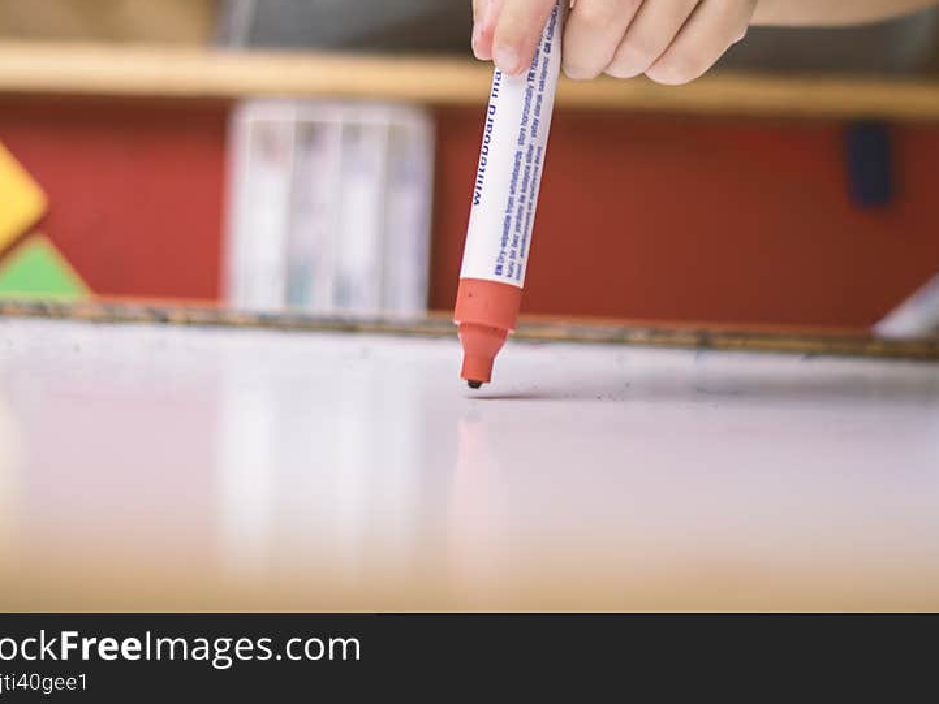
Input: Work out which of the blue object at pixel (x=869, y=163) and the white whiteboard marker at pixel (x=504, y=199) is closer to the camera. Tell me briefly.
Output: Should be the white whiteboard marker.
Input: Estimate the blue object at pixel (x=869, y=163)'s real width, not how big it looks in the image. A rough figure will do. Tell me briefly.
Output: Somewhere near 2 centimetres.
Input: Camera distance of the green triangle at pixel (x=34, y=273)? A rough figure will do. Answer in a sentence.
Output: It's 69 centimetres away.
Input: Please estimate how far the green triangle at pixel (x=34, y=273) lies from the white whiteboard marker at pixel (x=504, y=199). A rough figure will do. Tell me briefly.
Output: Approximately 41 centimetres.
